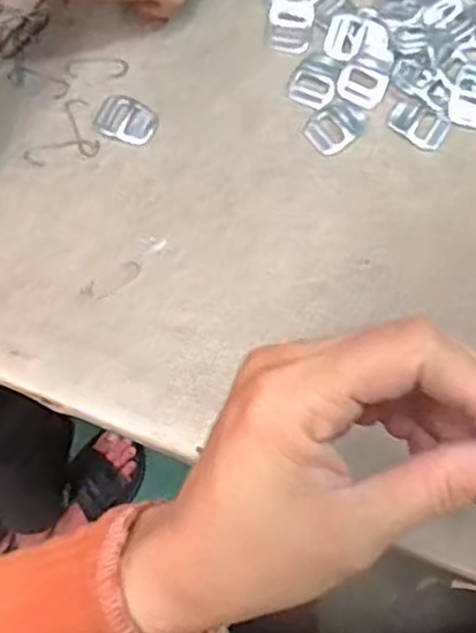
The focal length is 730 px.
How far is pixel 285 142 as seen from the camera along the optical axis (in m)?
0.488

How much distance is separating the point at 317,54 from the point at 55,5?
0.599ft

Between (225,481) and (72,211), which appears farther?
(72,211)

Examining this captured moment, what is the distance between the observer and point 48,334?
1.509ft

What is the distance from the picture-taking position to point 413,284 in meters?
0.445

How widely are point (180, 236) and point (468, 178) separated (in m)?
0.187

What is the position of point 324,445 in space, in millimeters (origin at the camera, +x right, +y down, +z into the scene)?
(23, 35, 191)

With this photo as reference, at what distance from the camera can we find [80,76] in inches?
20.46

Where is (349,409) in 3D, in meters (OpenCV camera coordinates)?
(0.029, 0.025, 0.186)

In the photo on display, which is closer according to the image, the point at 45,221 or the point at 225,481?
the point at 225,481

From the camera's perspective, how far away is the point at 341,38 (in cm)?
50.4

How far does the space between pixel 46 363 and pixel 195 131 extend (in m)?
0.177

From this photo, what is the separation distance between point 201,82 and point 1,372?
228 mm

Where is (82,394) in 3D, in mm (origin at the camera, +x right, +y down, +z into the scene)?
(-91, 49, 451)

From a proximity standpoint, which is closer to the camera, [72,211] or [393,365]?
[393,365]

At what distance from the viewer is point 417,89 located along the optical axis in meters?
0.483

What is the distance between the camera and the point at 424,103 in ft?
1.575

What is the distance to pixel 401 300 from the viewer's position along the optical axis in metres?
0.440

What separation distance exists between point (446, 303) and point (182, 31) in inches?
10.12

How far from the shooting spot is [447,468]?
190 millimetres

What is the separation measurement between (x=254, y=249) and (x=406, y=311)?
10.4 cm
